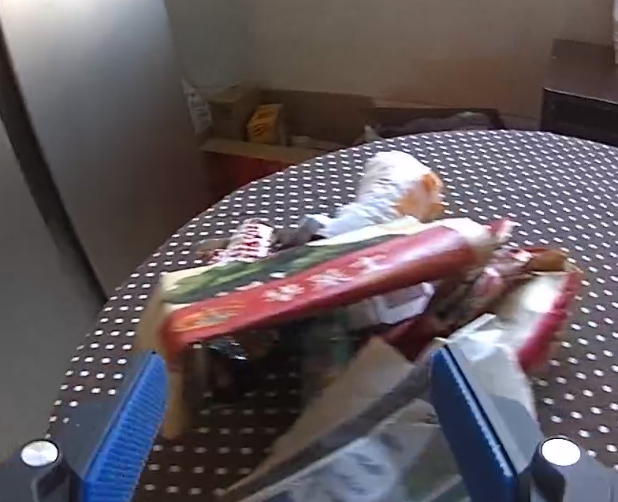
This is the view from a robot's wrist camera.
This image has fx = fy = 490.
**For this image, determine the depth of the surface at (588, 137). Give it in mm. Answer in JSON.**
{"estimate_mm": 693}

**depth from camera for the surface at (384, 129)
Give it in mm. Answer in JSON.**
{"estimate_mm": 1144}

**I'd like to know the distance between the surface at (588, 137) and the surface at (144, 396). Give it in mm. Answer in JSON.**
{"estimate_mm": 807}

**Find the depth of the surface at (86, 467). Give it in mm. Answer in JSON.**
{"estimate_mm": 71}

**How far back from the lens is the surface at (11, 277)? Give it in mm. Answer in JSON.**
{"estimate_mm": 811}

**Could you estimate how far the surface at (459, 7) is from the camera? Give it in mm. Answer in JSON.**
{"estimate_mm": 1046}

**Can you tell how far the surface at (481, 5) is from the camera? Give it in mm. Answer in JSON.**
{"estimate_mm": 1016}

